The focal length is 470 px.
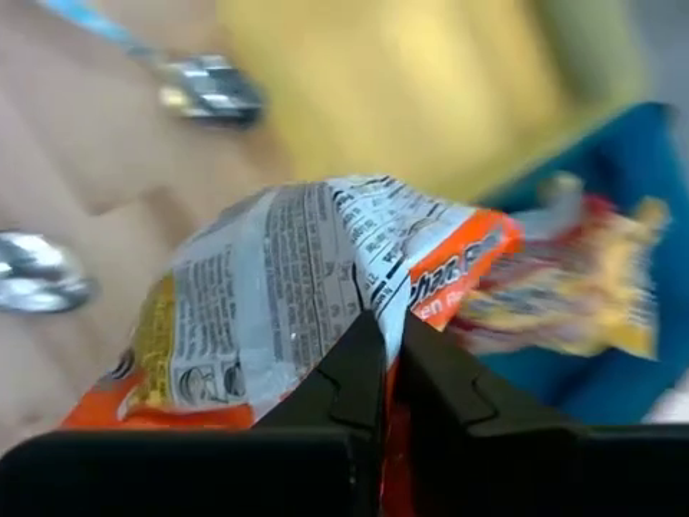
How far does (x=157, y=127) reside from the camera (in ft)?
0.863

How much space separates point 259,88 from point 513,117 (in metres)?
0.200

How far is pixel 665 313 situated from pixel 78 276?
0.427m

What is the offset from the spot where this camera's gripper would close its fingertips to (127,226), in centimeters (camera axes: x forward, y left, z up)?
(14.8, 13.1, 3.5)

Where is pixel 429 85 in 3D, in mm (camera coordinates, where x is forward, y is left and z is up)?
(333, -61, 124)

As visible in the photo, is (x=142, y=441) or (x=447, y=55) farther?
(x=447, y=55)

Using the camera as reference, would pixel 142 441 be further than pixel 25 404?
No

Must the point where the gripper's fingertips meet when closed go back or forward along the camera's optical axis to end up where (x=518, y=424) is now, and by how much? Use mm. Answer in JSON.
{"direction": "back", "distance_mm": 50}

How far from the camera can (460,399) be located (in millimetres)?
66

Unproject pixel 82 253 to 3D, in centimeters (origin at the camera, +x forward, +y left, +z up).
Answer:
(24.8, 13.9, 0.3)

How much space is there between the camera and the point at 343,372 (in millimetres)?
74

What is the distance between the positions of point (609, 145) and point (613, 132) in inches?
0.46

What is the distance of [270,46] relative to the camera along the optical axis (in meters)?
0.288

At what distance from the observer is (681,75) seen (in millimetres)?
1805

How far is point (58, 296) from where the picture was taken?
0.784 ft

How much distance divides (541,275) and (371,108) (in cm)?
15.7

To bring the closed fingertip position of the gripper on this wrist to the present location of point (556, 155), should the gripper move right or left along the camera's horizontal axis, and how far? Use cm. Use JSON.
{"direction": "right", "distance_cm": 12.2}

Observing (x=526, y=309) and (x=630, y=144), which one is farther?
(x=630, y=144)

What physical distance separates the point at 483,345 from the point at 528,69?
229 millimetres

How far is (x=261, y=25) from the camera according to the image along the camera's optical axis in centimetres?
28.6

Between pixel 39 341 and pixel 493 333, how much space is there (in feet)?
0.814

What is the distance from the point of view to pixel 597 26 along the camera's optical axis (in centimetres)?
33.2

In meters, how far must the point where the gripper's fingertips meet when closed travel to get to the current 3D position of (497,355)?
0.269

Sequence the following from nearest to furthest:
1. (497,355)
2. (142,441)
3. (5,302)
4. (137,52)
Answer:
(142,441)
(5,302)
(137,52)
(497,355)

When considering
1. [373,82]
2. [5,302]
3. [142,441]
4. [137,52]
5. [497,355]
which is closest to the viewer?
[142,441]

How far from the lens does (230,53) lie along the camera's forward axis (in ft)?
0.913

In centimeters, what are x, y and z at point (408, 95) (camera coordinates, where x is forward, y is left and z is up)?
(32.6, -4.5, 11.4)
